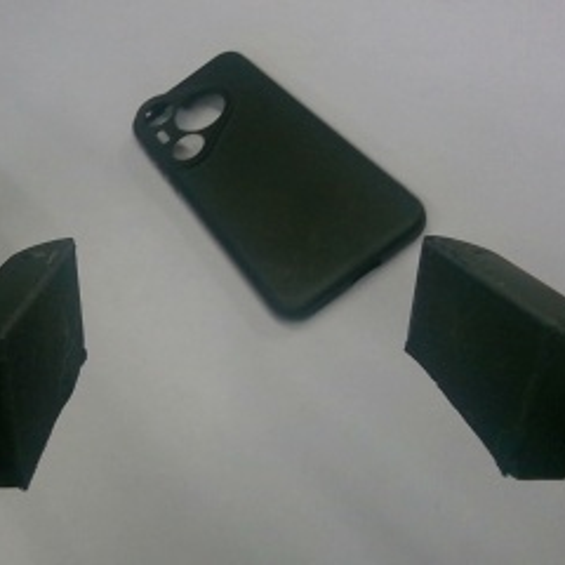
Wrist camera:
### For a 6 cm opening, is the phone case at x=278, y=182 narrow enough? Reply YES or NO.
NO

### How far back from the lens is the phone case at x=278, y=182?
Somewhere near 24.0 cm.

